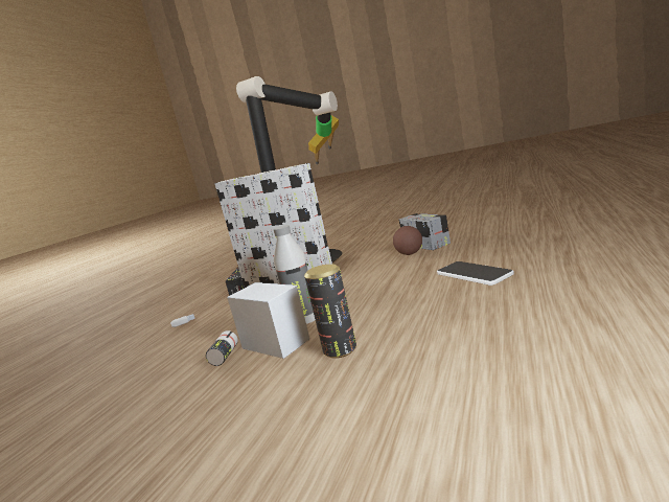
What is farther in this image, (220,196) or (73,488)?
(220,196)

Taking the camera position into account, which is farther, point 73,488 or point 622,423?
point 73,488

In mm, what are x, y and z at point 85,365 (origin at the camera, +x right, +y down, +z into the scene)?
(-483, 222, 790)

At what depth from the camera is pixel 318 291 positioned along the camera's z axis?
580mm

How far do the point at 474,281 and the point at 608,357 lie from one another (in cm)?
31.0

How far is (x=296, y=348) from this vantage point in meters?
0.665

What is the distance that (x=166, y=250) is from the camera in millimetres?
1934

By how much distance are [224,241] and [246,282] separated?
3.072ft

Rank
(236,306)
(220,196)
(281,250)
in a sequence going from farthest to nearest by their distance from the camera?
(220,196)
(281,250)
(236,306)

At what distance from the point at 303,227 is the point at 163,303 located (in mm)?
493

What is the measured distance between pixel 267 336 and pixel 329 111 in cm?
89.6

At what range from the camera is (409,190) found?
2.119 m

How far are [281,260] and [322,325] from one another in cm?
17.6

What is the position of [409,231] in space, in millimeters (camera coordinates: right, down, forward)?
(183, -47, 999)

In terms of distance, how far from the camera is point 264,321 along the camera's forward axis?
642mm

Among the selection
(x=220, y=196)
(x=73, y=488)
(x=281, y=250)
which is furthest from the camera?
(x=220, y=196)

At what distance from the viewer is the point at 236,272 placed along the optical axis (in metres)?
1.060

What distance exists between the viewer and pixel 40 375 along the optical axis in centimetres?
78.8

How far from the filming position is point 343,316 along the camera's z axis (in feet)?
1.953

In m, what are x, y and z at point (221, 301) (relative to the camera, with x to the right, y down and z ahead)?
(-0.277, 0.124, 0.995)

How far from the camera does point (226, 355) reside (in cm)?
66.8

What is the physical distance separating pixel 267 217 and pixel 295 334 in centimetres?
30.9
